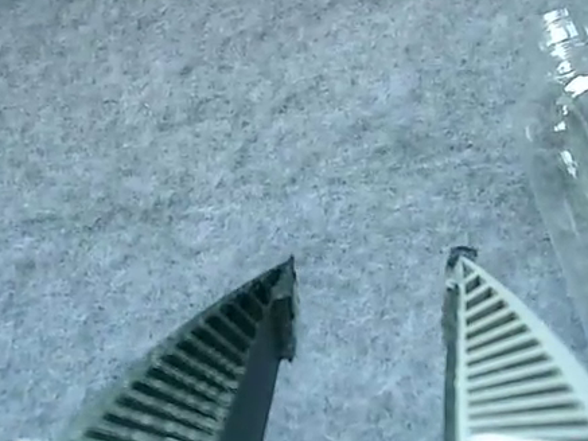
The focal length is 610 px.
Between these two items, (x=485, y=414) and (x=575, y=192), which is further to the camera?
(x=575, y=192)

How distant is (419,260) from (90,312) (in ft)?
0.346

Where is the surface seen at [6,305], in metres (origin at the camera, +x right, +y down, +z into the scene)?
(-0.095, 0.028, 0.207)

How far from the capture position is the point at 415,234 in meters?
0.183

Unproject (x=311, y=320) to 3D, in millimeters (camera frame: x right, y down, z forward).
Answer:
(5, 30, 182)

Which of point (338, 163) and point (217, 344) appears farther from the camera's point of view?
point (338, 163)

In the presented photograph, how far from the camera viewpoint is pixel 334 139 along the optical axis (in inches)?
7.85

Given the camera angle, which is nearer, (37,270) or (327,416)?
(327,416)

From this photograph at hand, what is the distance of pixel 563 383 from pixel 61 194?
0.583ft

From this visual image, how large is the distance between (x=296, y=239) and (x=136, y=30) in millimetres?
108

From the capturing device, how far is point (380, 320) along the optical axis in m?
0.178

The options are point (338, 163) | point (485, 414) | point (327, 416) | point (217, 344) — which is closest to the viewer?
point (485, 414)

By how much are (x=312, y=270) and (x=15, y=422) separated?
103mm

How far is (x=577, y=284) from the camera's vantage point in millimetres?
169

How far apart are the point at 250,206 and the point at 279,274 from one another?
0.221ft

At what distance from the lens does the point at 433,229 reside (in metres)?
0.183

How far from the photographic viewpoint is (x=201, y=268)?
0.195 meters

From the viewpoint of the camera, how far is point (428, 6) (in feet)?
0.682

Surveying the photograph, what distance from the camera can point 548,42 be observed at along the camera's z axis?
194 mm

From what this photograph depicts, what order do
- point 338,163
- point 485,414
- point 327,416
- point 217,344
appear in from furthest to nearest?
point 338,163, point 327,416, point 217,344, point 485,414

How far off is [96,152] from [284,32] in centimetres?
8.0

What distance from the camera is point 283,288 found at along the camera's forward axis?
12.9cm

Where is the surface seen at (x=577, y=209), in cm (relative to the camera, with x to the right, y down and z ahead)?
(8.3, -0.3, 17.5)
